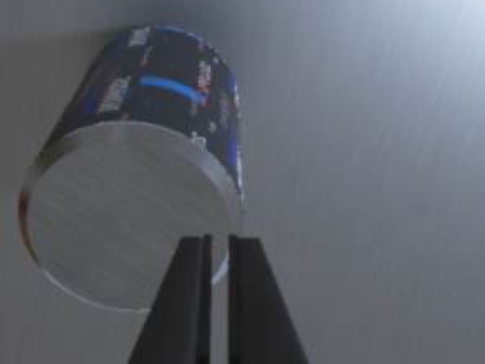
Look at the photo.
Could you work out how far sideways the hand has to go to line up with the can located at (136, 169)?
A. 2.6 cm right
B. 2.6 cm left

B

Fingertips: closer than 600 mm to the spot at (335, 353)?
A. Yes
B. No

A

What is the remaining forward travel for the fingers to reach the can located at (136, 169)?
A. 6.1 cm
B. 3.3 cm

A

